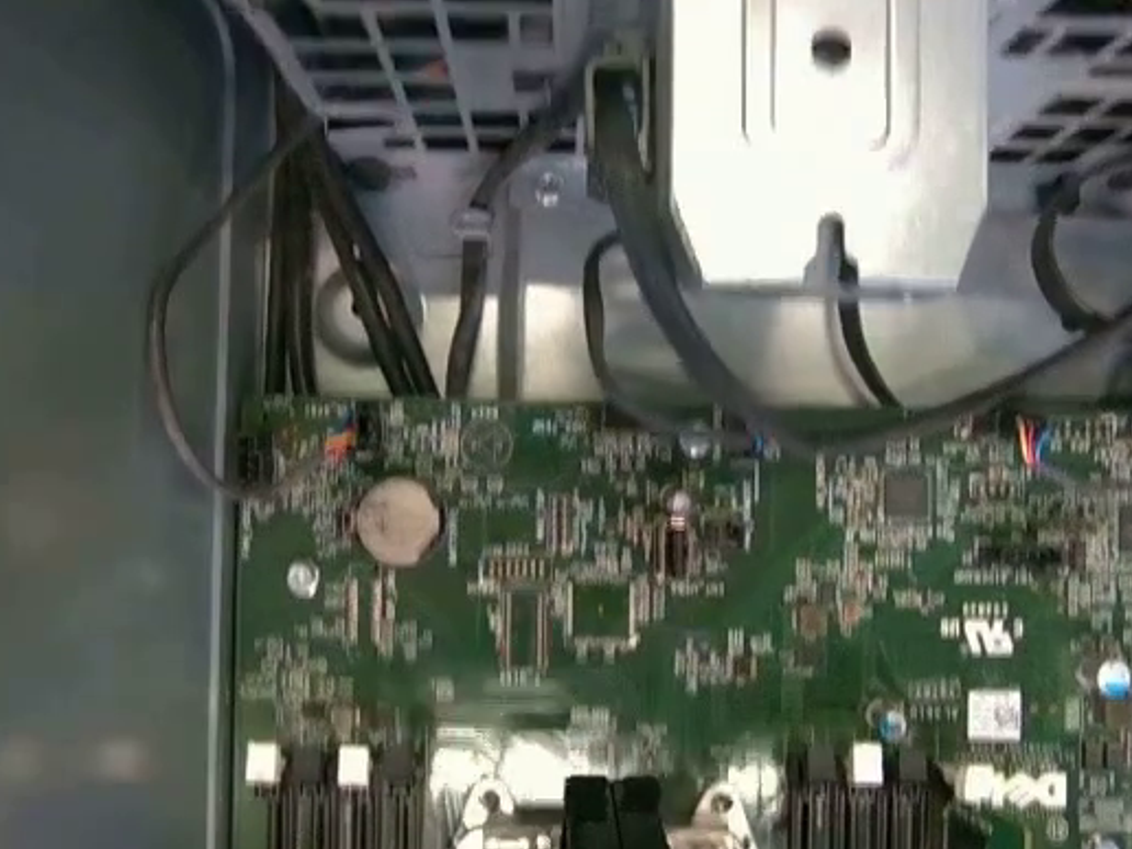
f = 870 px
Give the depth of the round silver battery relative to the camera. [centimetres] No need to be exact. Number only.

21

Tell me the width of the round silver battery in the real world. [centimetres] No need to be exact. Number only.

2

